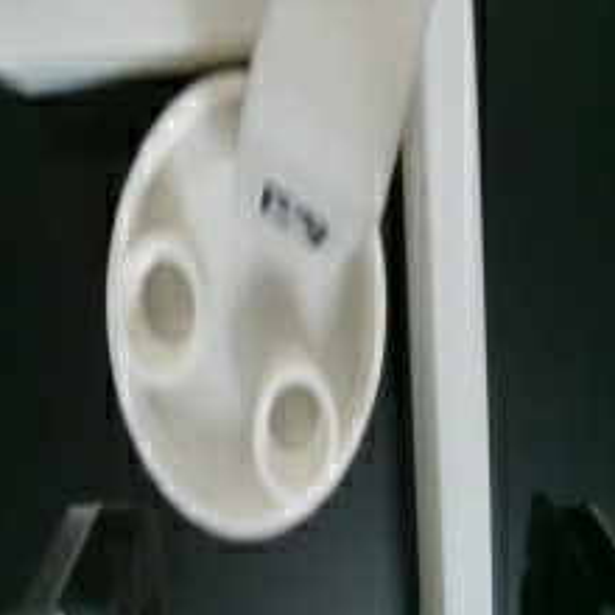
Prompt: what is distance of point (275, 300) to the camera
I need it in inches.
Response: 7.3

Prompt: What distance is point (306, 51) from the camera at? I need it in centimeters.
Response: 9.6

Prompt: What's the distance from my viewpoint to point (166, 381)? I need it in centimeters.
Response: 17.3

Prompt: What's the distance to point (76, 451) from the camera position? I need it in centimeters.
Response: 18.7

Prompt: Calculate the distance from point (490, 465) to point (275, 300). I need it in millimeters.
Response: 112

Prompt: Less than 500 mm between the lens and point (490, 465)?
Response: yes

